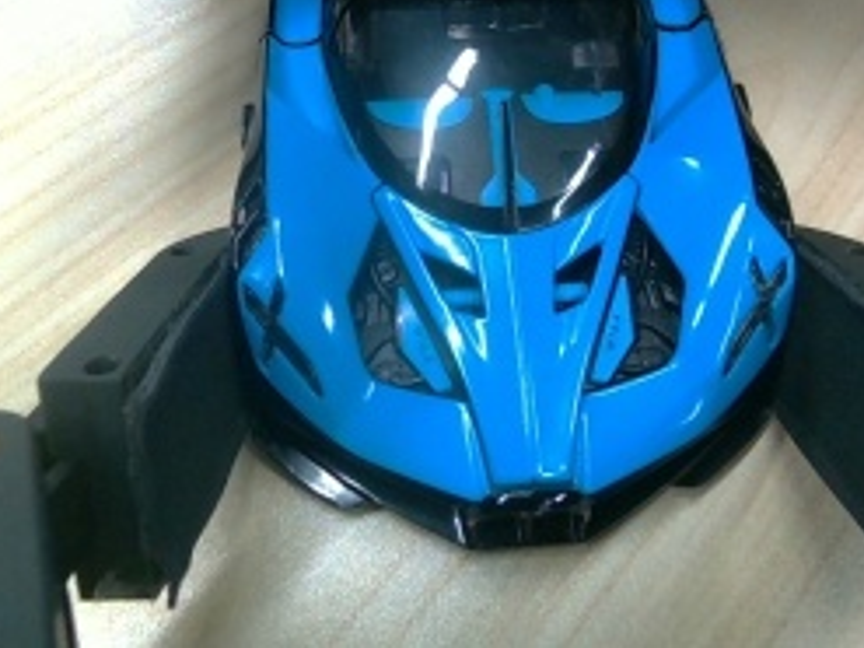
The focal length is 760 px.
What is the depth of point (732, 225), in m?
0.081
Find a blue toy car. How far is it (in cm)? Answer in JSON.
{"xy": [512, 218], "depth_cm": 8.2}
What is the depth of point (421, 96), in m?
0.088
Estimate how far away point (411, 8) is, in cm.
9.0
